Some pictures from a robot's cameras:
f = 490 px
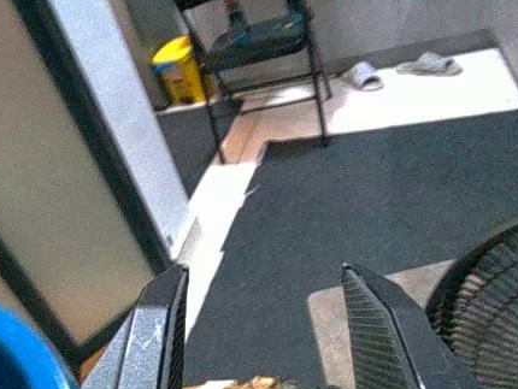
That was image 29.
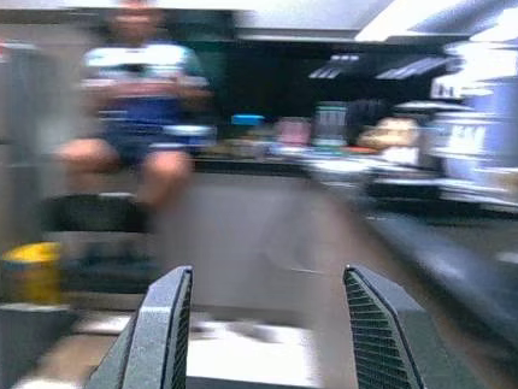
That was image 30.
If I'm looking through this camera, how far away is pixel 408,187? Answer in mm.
about 1037 millimeters
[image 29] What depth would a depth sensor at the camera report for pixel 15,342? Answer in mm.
about 206 millimeters
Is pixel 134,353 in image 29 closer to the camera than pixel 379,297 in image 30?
yes
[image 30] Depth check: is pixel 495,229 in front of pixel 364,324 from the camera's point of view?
no
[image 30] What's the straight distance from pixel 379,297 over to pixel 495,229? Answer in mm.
about 934 millimeters
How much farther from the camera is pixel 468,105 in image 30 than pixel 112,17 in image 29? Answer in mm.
301 millimeters
